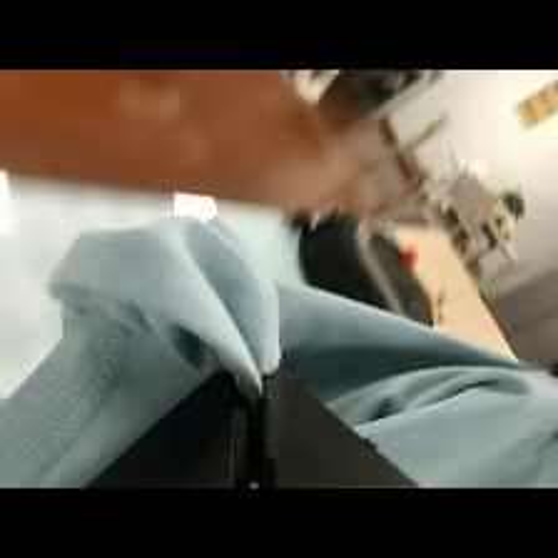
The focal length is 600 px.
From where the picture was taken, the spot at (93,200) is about 842 mm away.
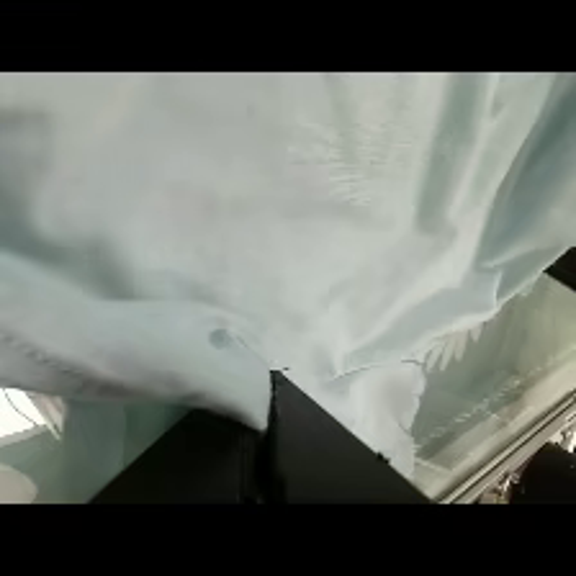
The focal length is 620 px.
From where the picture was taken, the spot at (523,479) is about 575 mm away.
